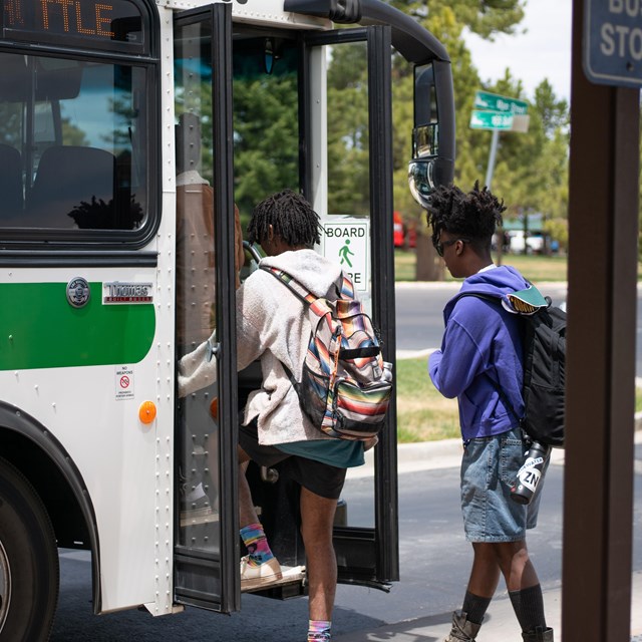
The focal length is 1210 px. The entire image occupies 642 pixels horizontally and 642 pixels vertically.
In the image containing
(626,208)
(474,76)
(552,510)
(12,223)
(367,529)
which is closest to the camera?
(626,208)

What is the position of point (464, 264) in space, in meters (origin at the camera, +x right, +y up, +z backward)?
(0.58, 0.23, -4.85)

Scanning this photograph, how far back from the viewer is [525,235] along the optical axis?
252 feet

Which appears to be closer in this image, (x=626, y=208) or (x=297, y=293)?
(x=626, y=208)

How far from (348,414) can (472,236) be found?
90 cm

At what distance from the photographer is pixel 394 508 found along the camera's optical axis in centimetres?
515

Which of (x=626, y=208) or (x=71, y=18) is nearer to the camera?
(x=626, y=208)

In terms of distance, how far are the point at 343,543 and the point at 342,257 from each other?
4.27 ft

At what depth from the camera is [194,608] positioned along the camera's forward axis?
242 inches

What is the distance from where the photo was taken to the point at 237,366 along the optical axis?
15.1ft

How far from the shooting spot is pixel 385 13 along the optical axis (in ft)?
17.7

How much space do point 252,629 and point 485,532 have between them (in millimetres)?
1617

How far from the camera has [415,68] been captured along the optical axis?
18.9 feet

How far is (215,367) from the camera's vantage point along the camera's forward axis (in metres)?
4.58

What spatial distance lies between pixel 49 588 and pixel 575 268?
243 cm

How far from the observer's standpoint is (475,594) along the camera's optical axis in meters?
4.91

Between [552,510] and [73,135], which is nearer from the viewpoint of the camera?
[73,135]

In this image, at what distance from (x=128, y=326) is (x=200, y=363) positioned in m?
0.31

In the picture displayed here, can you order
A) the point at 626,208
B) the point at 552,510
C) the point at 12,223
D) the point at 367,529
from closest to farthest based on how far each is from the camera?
the point at 626,208
the point at 12,223
the point at 367,529
the point at 552,510

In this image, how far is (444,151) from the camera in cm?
552

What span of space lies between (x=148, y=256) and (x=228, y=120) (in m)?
0.59

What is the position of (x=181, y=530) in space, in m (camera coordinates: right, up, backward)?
(-0.54, -0.81, -4.68)

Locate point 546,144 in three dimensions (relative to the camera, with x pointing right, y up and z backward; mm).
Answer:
(9182, 7178, -49312)
